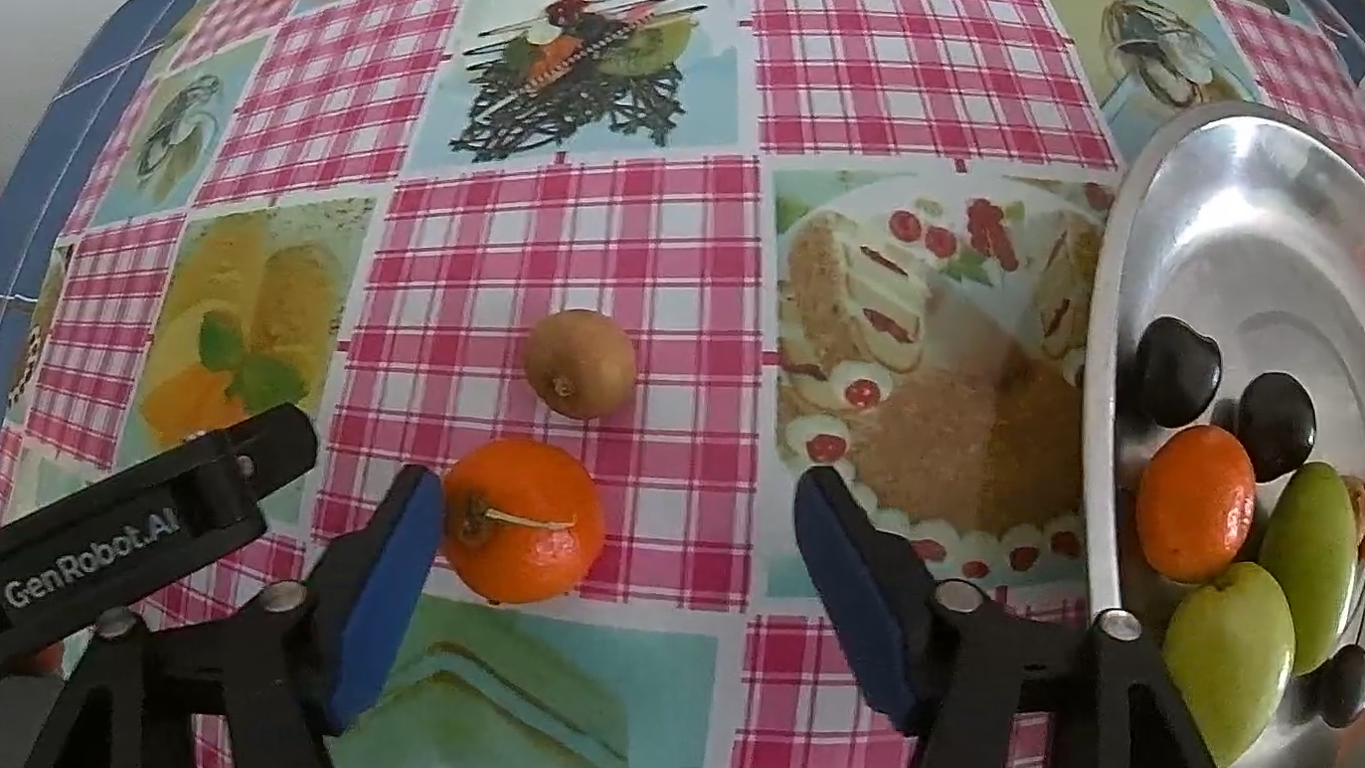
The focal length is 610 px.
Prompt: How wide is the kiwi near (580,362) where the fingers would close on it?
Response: 1.0 inches

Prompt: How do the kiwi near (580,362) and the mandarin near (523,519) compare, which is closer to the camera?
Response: the mandarin

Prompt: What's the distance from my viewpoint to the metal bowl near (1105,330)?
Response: 3.9 inches

